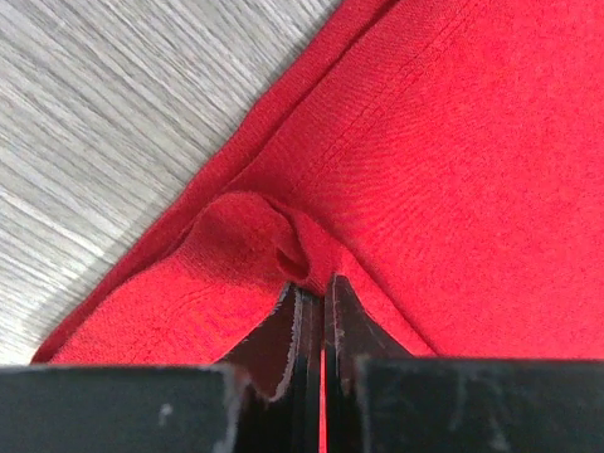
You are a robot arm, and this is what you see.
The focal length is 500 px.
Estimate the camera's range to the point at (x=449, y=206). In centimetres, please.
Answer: about 18.4 centimetres
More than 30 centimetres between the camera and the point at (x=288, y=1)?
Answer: no
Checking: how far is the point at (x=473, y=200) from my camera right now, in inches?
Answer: about 7.3 inches
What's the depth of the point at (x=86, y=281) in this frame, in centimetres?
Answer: about 15.7 centimetres
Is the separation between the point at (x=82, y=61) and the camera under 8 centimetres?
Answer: no
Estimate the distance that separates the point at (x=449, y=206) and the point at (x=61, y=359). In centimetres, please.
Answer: about 14.4 centimetres
